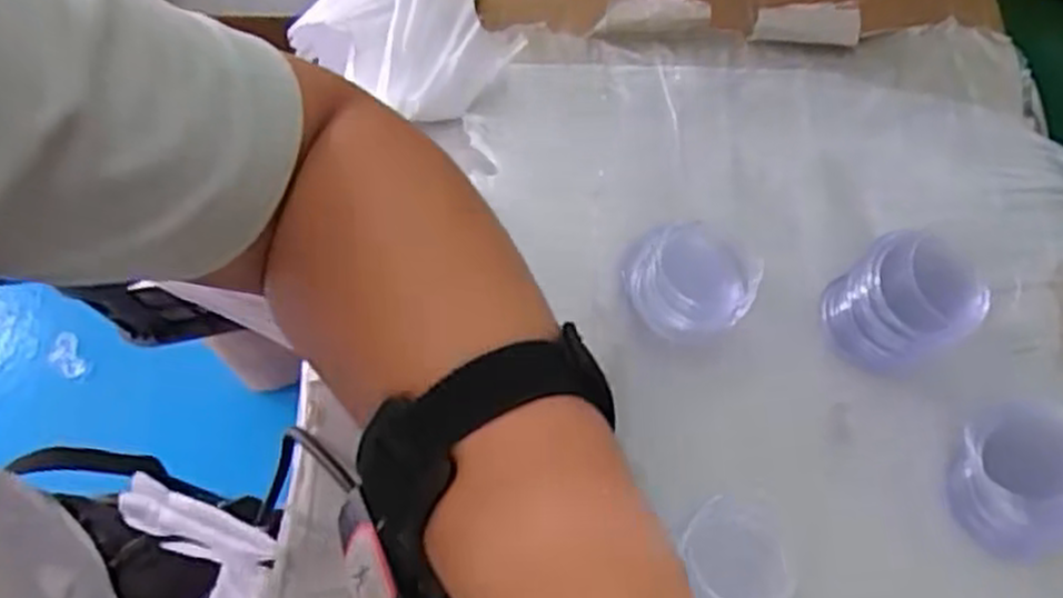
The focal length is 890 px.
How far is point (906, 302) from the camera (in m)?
0.341
